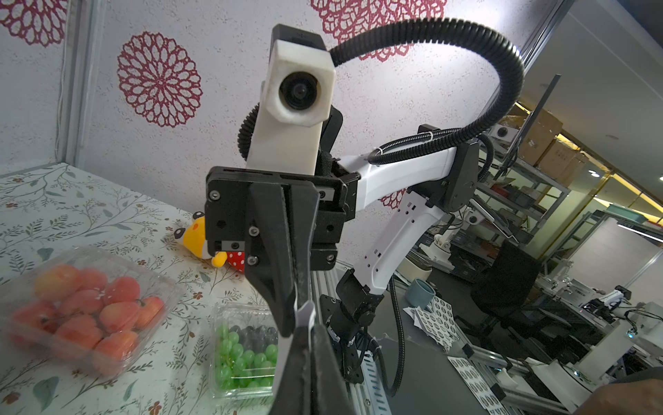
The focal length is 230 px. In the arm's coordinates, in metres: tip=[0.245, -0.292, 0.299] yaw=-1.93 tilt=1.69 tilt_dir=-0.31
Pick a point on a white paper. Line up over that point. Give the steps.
White paper: at (305, 312)
Going straight down, the gripper lands: below the picture
Error right in the picture ≈ -0.006 m
Error up in the picture ≈ 0.008 m
Picture right, in the arm's axes = (cos(yaw), sin(yaw)) = (cos(-1.93), sin(-1.93)) = (-0.352, -0.936)
Picture up, in the arm's axes = (-sin(yaw), cos(yaw)) = (0.936, -0.352)
Move = error right * picture right + error up * picture up = -0.006 * (-0.352, -0.936) + 0.008 * (0.936, -0.352) = (0.010, 0.003) m
Goal = tip + move = (0.245, -0.292) + (0.010, 0.003) = (0.255, -0.289) m
Distance to move = sqrt(0.010^2 + 0.003^2) = 0.010 m
Lined up already (within 0.02 m)? 0.010 < 0.02, so yes
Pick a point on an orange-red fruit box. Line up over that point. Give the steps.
Orange-red fruit box: at (82, 309)
Going straight down, the gripper lands: below the picture
Error right in the picture ≈ -0.212 m
Error up in the picture ≈ 0.158 m
Picture right, in the arm's axes = (cos(yaw), sin(yaw)) = (cos(-1.93), sin(-1.93)) = (-0.352, -0.936)
Picture up, in the arm's axes = (-sin(yaw), cos(yaw)) = (0.936, -0.352)
Move = error right * picture right + error up * picture up = -0.212 * (-0.352, -0.936) + 0.158 * (0.936, -0.352) = (0.223, 0.143) m
Goal = tip + move = (0.245, -0.292) + (0.223, 0.143) = (0.468, -0.149) m
Distance to move = sqrt(0.223^2 + 0.143^2) = 0.265 m
Lined up already (within 0.02 m)? 0.265 >= 0.02, so no
